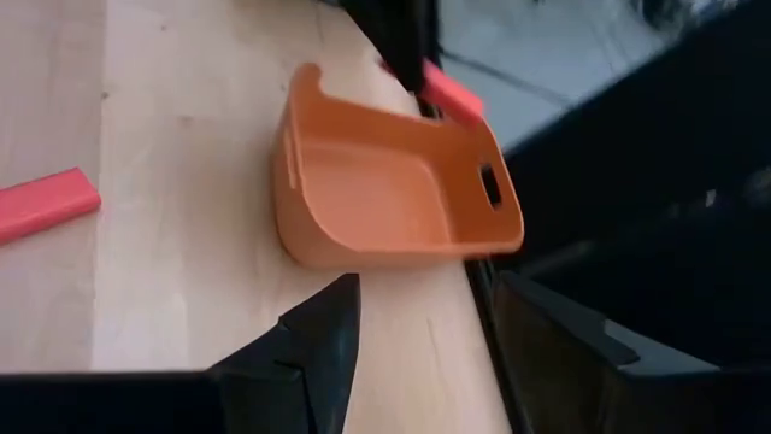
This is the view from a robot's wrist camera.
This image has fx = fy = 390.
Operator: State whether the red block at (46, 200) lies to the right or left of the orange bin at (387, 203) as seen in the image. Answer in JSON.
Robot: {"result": "left"}
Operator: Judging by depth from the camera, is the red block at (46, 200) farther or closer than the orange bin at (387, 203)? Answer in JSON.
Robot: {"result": "closer"}
